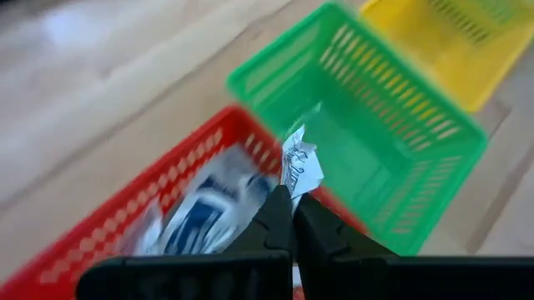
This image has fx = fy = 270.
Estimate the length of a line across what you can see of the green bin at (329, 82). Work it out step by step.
Actual size: about 15.1 cm
Opposite edges: (280, 36), (448, 203)
Size in the image = sqrt((448 - 280)^2 + (203 - 36)^2) = 237 px
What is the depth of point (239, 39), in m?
0.243
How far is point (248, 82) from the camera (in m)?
0.182
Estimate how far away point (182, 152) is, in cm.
15.0
